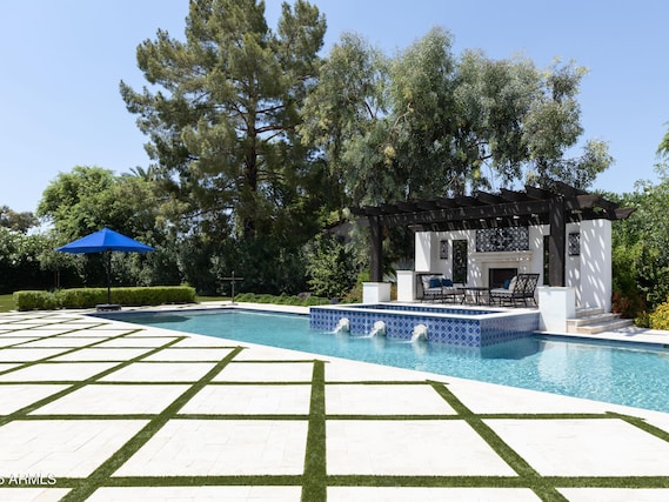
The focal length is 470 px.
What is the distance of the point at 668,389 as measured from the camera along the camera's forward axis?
5735mm

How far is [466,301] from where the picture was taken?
1423 cm

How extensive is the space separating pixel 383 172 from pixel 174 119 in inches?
444

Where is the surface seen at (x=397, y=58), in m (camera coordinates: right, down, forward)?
(2.32, -7.02, 17.21)

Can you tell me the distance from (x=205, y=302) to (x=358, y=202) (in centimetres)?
745

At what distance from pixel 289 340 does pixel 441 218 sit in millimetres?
5683

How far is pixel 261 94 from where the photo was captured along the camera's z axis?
21792 millimetres

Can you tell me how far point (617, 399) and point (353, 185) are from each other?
13.7m

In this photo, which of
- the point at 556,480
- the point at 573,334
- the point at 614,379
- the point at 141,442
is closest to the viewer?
the point at 556,480

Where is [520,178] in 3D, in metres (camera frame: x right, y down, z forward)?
(6.65, -2.61, 16.78)

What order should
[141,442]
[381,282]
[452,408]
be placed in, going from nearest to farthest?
[141,442] < [452,408] < [381,282]

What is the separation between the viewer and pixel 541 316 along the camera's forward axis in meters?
10.5

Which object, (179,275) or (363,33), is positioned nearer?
(363,33)

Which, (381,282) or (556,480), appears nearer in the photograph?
(556,480)

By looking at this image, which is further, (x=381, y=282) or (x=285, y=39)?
(x=285, y=39)

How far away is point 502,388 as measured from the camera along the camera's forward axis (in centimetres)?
511

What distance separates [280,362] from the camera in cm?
663

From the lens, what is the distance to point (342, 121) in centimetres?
1801

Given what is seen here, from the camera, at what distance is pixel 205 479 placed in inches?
114

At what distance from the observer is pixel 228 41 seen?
22.1 meters

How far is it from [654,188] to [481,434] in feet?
42.7

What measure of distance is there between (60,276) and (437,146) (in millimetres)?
19801

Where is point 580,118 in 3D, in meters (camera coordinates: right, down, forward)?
(8.06, -4.36, 15.33)
